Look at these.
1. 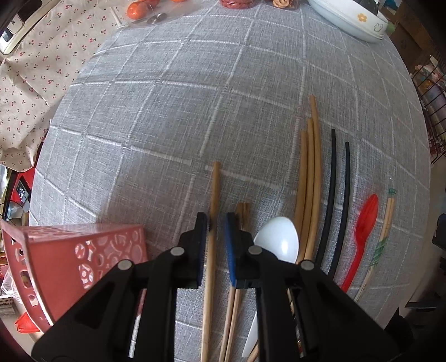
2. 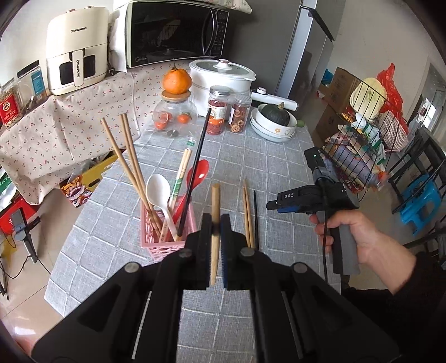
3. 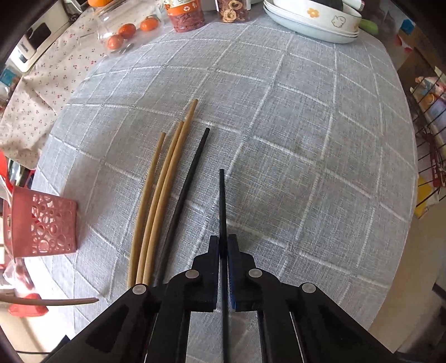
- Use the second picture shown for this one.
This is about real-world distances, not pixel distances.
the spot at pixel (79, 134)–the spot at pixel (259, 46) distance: 887 millimeters
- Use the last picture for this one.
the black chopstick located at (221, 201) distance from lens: 129 millimeters
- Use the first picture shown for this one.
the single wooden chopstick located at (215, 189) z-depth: 127 millimeters
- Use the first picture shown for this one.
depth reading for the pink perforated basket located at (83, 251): 54 millimeters
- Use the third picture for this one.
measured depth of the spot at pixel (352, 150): 126 millimeters
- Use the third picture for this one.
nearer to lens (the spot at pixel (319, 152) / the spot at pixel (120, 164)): The spot at pixel (319, 152)
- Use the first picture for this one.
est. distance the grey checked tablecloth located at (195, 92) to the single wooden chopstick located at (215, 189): 89 millimeters
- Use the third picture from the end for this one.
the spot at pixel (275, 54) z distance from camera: 143 millimeters
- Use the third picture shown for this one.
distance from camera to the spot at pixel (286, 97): 141 millimeters
